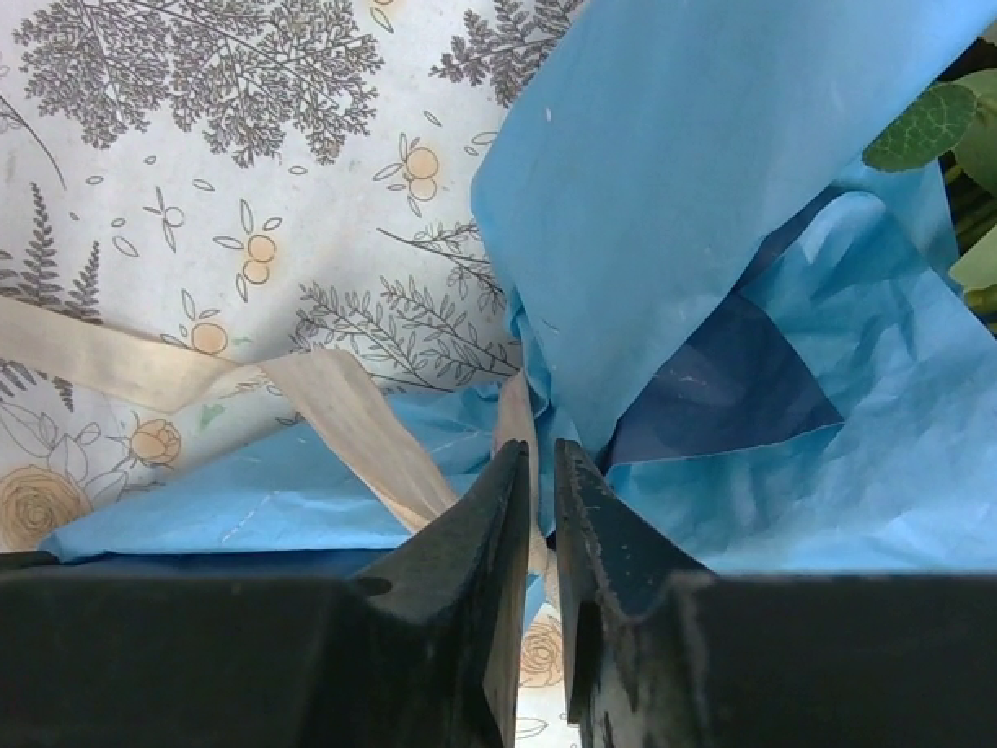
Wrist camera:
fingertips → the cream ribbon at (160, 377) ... 16 cm
